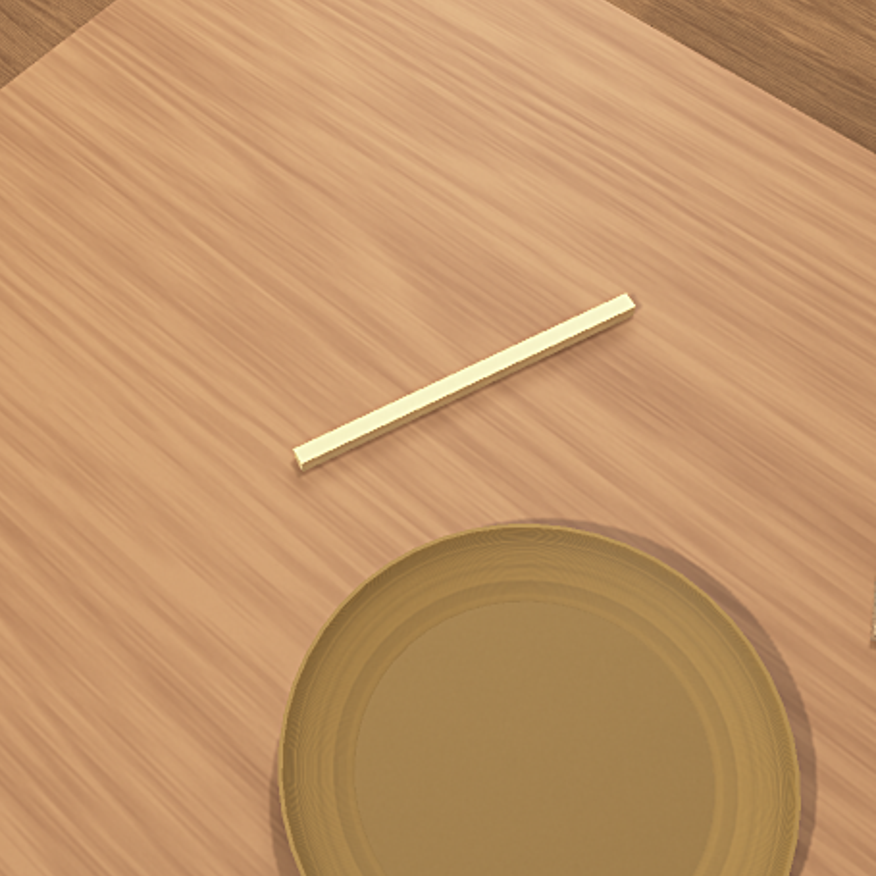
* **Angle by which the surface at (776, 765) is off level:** 31 degrees
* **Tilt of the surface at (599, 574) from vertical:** 65 degrees
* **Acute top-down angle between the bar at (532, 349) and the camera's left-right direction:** 29 degrees
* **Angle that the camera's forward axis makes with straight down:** 28 degrees
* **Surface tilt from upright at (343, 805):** 68 degrees
